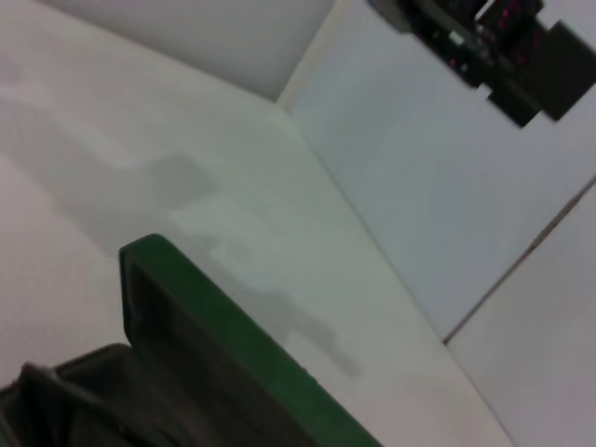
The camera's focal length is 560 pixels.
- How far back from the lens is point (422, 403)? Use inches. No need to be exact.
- 15 in
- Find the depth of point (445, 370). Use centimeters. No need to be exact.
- 43 cm
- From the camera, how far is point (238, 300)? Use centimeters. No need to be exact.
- 36 cm
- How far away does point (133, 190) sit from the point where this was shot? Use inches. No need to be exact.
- 15 in
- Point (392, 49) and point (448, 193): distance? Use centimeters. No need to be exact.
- 16 cm
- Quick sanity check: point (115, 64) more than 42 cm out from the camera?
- yes
